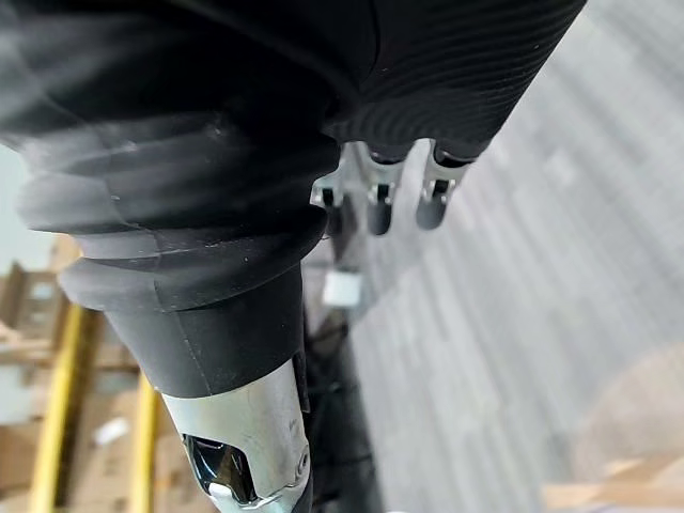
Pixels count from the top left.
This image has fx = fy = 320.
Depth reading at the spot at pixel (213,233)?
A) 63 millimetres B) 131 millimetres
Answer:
A) 63 millimetres
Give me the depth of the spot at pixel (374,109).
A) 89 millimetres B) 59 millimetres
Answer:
A) 89 millimetres
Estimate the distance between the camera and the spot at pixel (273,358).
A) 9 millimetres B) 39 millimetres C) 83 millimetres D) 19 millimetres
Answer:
C) 83 millimetres
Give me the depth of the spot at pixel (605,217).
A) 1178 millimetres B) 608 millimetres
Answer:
B) 608 millimetres
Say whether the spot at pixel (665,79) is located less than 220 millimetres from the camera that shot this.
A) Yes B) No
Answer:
B) No
